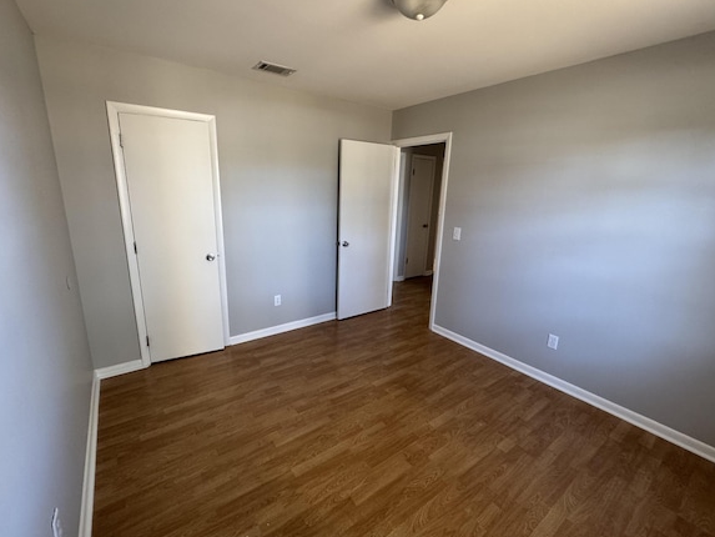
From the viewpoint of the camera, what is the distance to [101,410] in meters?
2.13

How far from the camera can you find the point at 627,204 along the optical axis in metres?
2.14

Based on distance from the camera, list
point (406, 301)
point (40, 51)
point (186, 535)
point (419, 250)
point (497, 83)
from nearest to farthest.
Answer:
point (186, 535) → point (40, 51) → point (497, 83) → point (406, 301) → point (419, 250)

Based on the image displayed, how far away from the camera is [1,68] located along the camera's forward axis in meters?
1.22

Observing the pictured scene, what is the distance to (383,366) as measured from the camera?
2.82m

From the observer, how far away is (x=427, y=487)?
66.9 inches

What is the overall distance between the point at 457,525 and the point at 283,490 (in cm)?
85

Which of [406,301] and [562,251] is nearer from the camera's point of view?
[562,251]

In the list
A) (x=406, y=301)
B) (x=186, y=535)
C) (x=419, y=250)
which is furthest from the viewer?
(x=419, y=250)

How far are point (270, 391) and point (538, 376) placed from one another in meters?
2.17

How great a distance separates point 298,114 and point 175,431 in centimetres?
275

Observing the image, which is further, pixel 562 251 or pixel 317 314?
pixel 317 314

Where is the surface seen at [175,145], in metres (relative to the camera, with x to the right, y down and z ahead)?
(-1.41, -0.95, 2.43)

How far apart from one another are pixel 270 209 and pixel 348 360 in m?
1.58

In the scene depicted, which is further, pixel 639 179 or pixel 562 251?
pixel 562 251

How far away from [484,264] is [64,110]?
3.38 m

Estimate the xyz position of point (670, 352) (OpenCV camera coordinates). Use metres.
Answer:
(1.94, 0.52, 2.08)

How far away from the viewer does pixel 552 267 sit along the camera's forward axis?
100 inches

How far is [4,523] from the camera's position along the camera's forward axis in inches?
28.6

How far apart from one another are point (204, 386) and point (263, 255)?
1254 millimetres

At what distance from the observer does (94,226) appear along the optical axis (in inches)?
88.5

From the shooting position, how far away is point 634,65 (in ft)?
6.73

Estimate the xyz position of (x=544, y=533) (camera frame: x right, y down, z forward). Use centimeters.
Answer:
(85, 121, 151)
